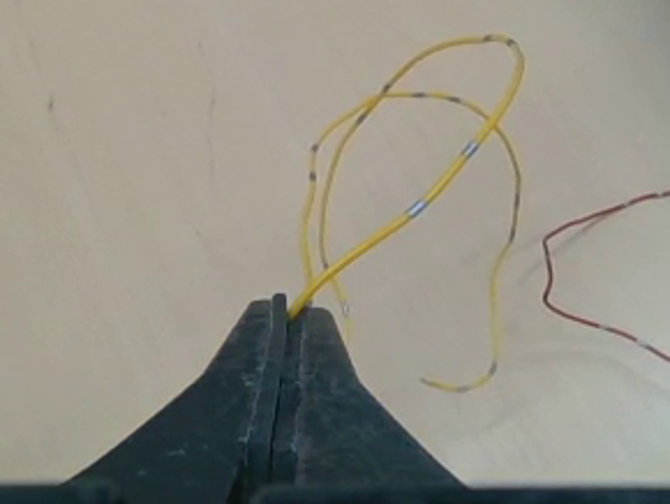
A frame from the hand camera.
| farther from viewpoint point (179, 495) vs point (280, 269) | point (280, 269) |
| point (303, 352) z distance from camera | 11.8 cm |
| point (8, 213) z distance from camera | 40.2 cm |
